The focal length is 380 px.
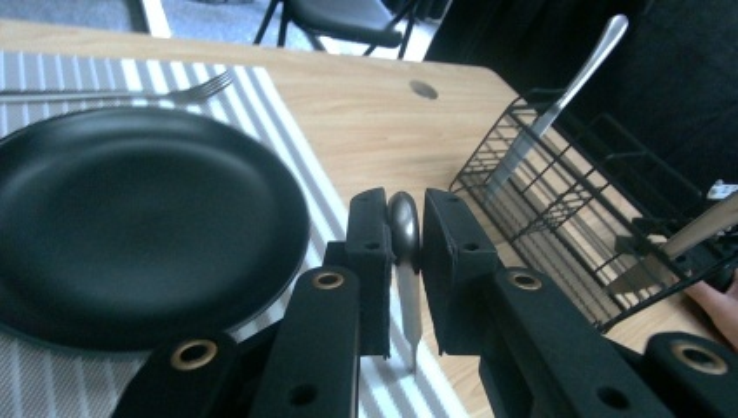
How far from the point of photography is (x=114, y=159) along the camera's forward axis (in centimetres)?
28.8

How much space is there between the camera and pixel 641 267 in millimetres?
365

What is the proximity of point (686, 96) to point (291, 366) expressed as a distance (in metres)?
1.495

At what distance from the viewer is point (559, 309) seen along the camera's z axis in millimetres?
62

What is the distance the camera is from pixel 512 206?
1.533 ft

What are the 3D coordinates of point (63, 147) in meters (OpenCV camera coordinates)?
(-0.221, -0.045, 0.271)

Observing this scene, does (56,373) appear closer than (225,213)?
Yes

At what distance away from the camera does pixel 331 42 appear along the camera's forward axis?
183.1 centimetres

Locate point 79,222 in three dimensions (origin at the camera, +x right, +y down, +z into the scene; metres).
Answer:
(-0.195, 0.008, 0.252)

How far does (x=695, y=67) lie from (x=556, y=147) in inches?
34.14

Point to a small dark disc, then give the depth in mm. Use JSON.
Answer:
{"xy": [423, 87], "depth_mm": 595}

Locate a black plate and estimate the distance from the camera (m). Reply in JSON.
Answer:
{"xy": [131, 216], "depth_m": 0.269}

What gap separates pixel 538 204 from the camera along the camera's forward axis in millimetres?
493

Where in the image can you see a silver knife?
(404, 269)

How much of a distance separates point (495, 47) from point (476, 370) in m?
1.561

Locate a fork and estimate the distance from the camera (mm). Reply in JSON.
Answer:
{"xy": [131, 93], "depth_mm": 355}

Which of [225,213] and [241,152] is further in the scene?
[241,152]

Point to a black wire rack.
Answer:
(564,216)

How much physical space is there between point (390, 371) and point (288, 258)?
4.34 inches

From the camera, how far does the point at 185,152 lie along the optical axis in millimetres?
317

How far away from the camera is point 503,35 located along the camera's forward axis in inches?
60.29

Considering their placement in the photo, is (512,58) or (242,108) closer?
(242,108)
